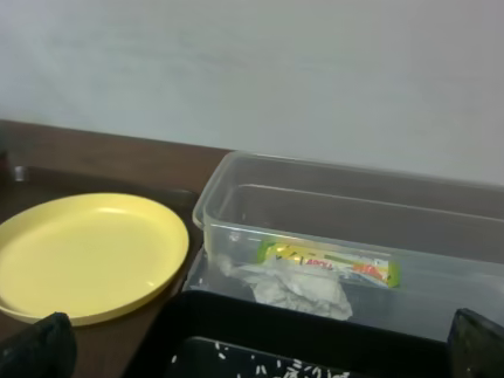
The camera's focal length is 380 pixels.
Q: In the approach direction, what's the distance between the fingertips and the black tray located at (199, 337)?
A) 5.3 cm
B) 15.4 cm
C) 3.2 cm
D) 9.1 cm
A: B
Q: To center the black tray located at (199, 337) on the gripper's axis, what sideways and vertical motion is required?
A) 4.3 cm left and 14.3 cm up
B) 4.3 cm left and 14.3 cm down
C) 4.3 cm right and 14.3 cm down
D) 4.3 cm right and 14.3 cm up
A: B
